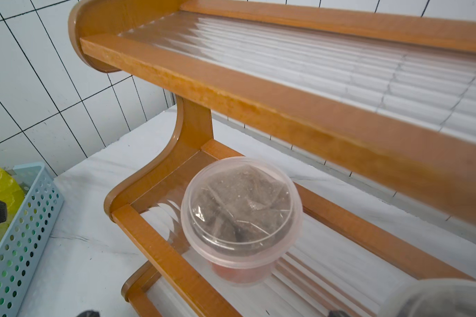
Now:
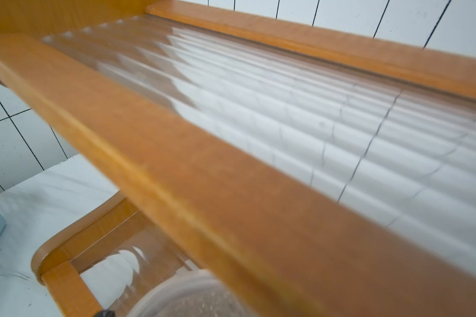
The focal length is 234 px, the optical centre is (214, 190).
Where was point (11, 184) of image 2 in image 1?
[62, 170]
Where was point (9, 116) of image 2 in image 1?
[60, 112]
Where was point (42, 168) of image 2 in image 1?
[85, 156]
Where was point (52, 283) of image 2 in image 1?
[120, 217]
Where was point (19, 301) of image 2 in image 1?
[82, 256]
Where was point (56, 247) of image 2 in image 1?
[121, 193]
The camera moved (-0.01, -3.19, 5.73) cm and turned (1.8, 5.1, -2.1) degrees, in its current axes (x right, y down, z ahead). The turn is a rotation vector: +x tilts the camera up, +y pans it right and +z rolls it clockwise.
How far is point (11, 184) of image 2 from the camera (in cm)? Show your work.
In image 1: (62, 170)
Lens distortion: small
With the camera's turn undone = (62, 170) rotated by (-1.8, -5.1, 2.1) degrees = (32, 170)
Parallax in x = 32 - 11 = 21 px
Pixels from centre = 32 - 214 = -182 px
Depth = (focal length * move right - pixels from centre * move ahead) / parallax = (234 * (-0.01) - (-182) * 5.73) / 21 = (-2.34 - (-1042.86)) / 21 = 1040.52 / 21 = 49.5 cm
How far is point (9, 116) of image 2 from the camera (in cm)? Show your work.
In image 1: (60, 112)
Lens distortion: small, but non-square pixels can throw off triangulation
Estimated depth ~ 44.8 cm
